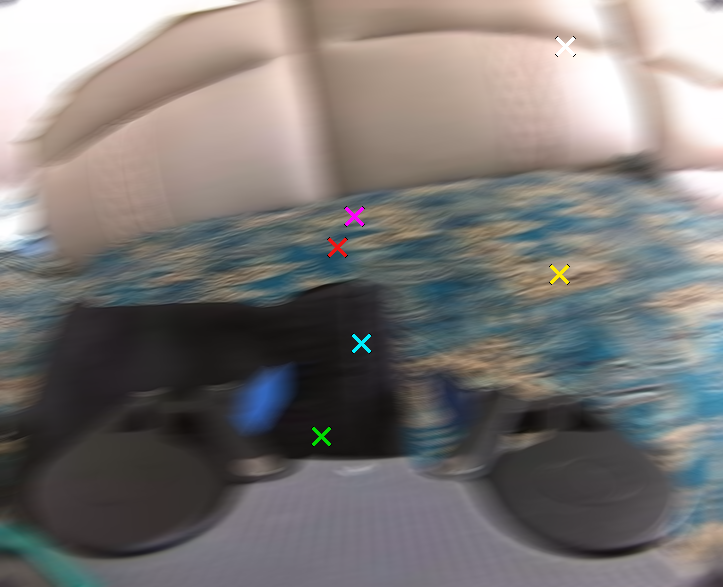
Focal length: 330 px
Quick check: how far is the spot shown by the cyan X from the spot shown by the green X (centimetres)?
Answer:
4.3 cm
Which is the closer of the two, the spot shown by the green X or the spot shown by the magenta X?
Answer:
The spot shown by the green X
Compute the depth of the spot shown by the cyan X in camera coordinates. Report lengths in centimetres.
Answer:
14.3 cm
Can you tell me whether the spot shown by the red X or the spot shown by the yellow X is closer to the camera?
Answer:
The spot shown by the yellow X
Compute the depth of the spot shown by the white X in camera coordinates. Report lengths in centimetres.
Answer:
39.6 cm
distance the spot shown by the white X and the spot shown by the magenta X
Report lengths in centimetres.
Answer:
51.3 cm
